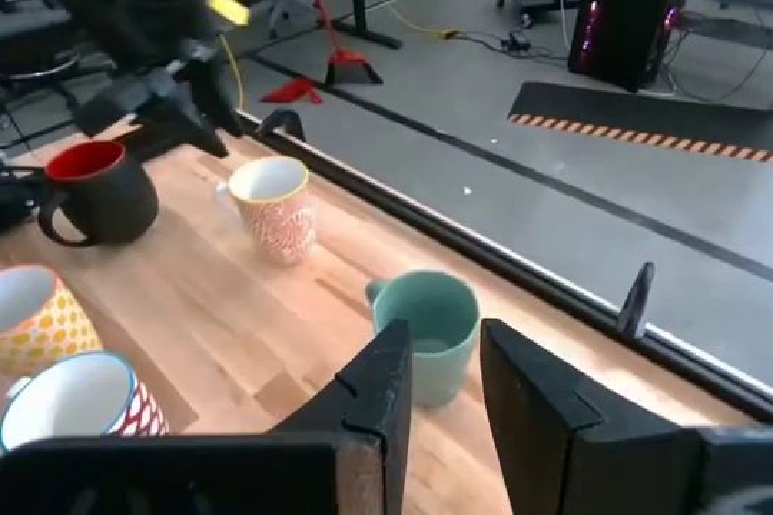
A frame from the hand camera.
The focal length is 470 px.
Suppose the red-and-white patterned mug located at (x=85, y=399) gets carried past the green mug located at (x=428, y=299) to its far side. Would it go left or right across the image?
Right
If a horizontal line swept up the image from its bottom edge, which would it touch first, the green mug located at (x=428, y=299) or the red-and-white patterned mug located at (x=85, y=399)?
The red-and-white patterned mug
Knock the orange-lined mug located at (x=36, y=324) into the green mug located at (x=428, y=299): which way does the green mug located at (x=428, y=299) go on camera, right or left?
Right
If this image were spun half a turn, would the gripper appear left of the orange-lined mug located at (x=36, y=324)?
Yes
